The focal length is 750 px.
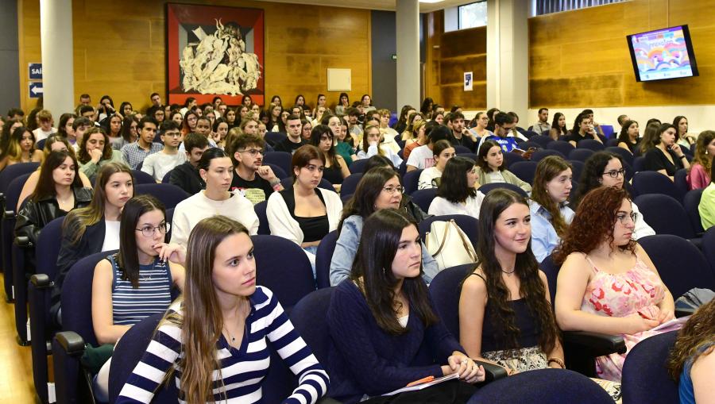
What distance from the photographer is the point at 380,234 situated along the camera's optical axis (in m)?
2.59

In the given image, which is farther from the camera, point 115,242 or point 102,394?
point 115,242

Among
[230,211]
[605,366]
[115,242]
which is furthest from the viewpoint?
[230,211]

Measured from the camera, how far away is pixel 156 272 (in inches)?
119

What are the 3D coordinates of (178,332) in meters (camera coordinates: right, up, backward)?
(-0.51, -0.37, -2.12)

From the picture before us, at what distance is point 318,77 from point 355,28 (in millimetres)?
1653

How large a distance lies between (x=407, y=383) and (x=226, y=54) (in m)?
15.2

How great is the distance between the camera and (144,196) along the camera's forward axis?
308 centimetres

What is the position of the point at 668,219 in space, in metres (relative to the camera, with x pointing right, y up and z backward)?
(2.21, -0.12, -5.30)

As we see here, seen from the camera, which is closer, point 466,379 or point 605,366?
point 466,379

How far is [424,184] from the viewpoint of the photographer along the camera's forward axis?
634 cm

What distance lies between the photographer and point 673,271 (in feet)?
11.7

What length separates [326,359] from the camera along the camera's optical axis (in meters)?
2.58

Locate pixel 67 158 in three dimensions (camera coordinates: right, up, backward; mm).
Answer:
(-1779, 269, -4582)

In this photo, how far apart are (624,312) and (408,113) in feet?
28.4

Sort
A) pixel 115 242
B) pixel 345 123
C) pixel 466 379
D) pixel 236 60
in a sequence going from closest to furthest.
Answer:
pixel 466 379 < pixel 115 242 < pixel 345 123 < pixel 236 60

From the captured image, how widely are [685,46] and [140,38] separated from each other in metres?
10.9

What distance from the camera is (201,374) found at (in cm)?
208

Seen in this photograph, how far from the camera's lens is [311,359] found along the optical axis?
7.82ft

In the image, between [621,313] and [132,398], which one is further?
[621,313]

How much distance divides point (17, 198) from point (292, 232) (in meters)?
2.39

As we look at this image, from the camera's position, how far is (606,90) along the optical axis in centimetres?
1519

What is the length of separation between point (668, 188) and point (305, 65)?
1279 centimetres
